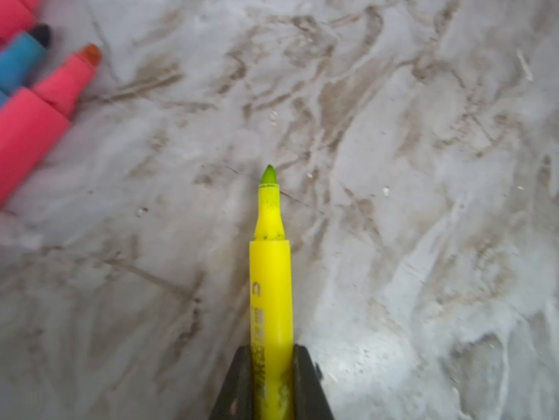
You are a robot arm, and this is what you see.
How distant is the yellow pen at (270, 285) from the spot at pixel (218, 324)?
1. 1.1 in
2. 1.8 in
1

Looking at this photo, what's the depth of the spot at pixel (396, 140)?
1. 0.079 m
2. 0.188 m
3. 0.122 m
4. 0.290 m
3

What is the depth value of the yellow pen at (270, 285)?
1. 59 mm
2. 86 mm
2

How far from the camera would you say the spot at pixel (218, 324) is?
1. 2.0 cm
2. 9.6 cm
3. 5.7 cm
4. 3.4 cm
2

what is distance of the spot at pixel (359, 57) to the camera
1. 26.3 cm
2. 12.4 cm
2

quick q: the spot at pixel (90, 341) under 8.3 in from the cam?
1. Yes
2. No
1

